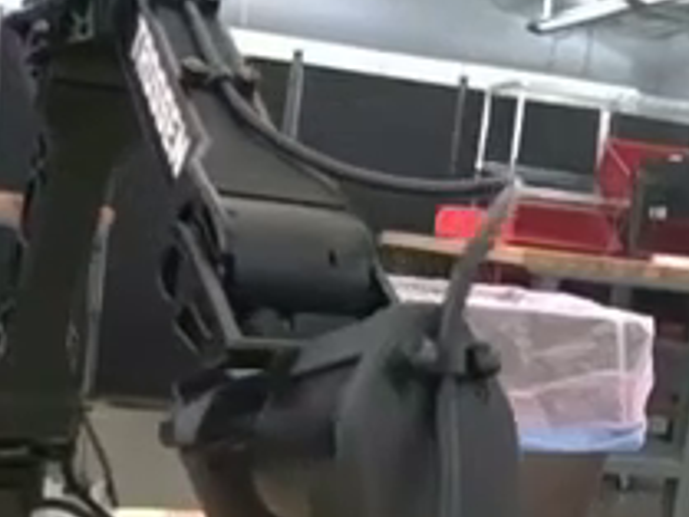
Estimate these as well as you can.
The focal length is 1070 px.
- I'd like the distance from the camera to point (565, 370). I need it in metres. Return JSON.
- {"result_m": 0.613}
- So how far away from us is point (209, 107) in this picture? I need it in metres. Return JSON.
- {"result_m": 0.452}
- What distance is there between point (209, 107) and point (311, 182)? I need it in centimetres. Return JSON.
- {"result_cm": 5.9}
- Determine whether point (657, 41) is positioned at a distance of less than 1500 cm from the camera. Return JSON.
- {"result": true}
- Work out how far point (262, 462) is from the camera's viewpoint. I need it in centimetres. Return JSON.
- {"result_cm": 33.0}
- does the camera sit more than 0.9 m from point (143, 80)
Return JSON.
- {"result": false}
